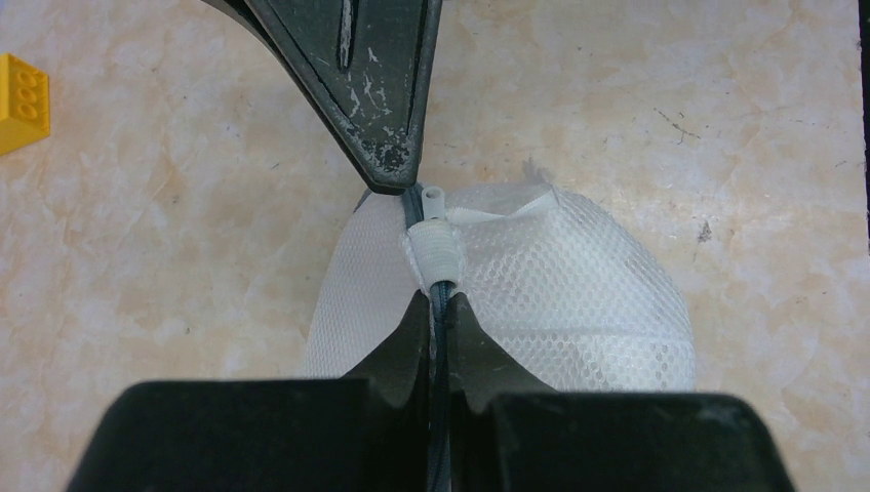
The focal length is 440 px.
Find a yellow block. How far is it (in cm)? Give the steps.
Pixel: (23, 79)
Edges: (24, 63), (24, 146)
Span in the image = 146 - 63 = 83 px
Actual span ≈ 7.0 cm
Distance from the camera = focal length * actual span / span in the image = 440 * 7.0 / 83 = 37.1 cm
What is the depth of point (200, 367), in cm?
29.5
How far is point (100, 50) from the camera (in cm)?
38.8
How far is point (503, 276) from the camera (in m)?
0.169
